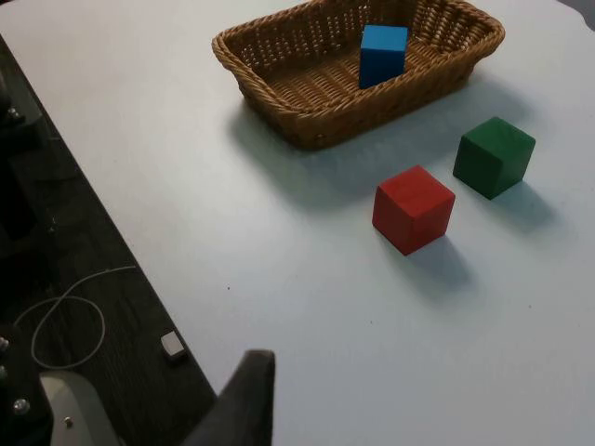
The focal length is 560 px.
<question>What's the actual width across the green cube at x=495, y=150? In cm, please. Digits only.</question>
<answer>7.3</answer>
